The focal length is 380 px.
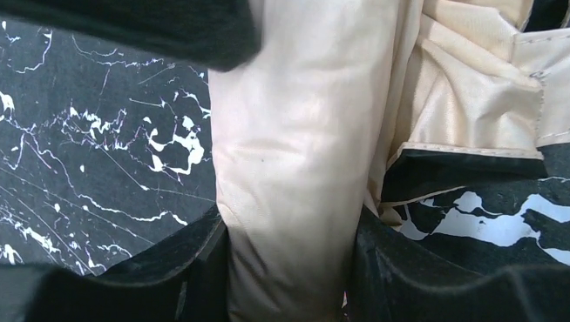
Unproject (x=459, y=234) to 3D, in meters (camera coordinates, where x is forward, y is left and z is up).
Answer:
(0.130, -0.062, -0.026)

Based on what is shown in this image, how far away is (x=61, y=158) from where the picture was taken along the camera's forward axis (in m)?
0.261

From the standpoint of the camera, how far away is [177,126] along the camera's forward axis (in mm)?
196

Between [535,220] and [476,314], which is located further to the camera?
[535,220]

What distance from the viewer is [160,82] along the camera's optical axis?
19.8 centimetres

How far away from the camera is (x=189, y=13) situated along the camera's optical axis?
72 mm

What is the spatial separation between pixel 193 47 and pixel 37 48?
0.779 ft

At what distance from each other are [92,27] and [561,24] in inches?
4.68

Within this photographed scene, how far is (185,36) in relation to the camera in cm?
7.5

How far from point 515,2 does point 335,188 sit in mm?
74

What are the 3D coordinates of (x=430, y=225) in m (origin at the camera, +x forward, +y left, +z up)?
(0.135, -0.053, -0.024)

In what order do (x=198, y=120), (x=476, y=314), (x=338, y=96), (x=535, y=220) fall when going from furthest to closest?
(x=198, y=120) → (x=535, y=220) → (x=338, y=96) → (x=476, y=314)

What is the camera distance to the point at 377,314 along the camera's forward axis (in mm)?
88

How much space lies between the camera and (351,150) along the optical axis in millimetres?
93

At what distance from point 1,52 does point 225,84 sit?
27.2 cm

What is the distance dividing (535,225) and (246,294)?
0.093 metres

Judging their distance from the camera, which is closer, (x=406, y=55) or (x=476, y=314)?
(x=476, y=314)

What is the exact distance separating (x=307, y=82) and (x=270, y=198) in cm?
3.1

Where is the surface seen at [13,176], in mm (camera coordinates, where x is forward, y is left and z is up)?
(303, 214, -12)

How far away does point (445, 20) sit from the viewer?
4.04 inches

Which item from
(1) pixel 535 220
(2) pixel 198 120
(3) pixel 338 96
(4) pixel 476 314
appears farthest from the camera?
(2) pixel 198 120

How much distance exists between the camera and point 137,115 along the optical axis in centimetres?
21.1

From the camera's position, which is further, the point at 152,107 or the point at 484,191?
the point at 152,107
